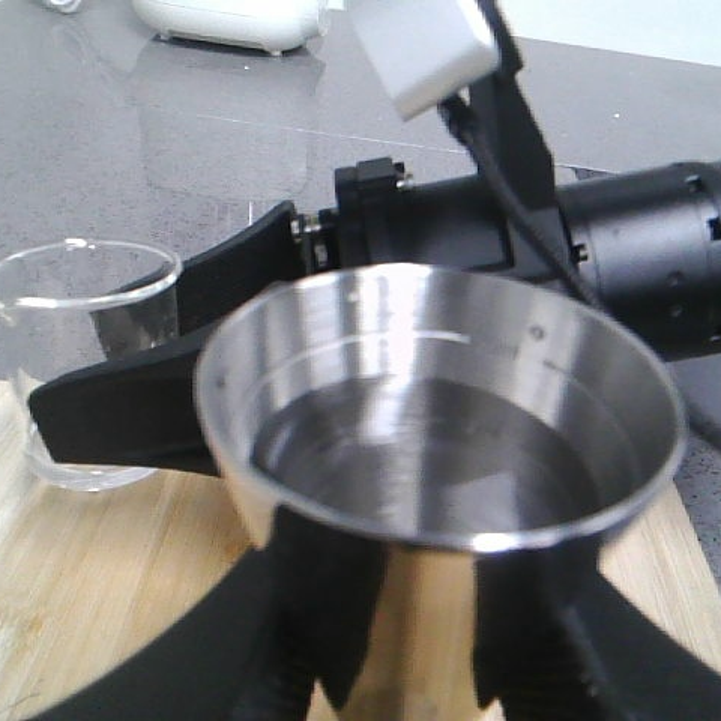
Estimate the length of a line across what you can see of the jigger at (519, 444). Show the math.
Real size ~ 4.4 cm
Edges: (264, 549), (672, 382)
Size in pixels = sqrt((672 - 264)**2 + (549 - 382)**2) = 441 px
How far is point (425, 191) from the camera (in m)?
0.20
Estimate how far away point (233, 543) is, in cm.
23.1
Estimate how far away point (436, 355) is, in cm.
9.5
